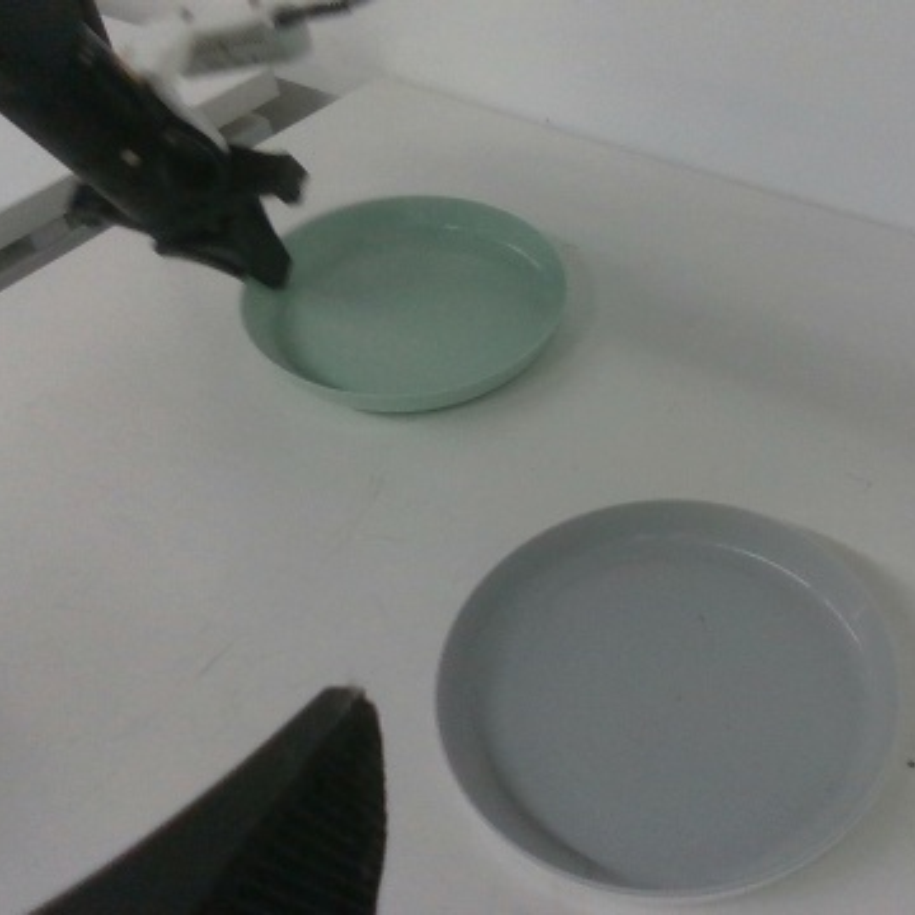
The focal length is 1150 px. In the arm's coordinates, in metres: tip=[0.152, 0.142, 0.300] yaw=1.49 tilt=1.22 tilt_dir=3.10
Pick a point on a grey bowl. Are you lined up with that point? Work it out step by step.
Grey bowl: at (667, 697)
Going straight down, the gripper lands: below the picture
Gap right in the picture ≈ -0.007 m
Gap up in the picture ≈ 0.226 m
Picture right, in the arm's axes = (cos(yaw), sin(yaw)) = (cos(1.49), sin(1.49)) = (0.081, 0.997)
Picture up, in the arm's axes = (-sin(yaw), cos(yaw)) = (-0.997, 0.081)
Move = gap right × picture right + gap up × picture up = -0.007 × (0.081, 0.997) + 0.226 × (-0.997, 0.081) = (-0.226, 0.011) m
New position = tip + move = (0.152, 0.142) + (-0.226, 0.011) = (-0.074, 0.153) m
Length of the move = √((-0.226)² + 0.011²) = 0.226 m
Lined up (within 0.02 m)? 0.226 ≥ 0.02, so no
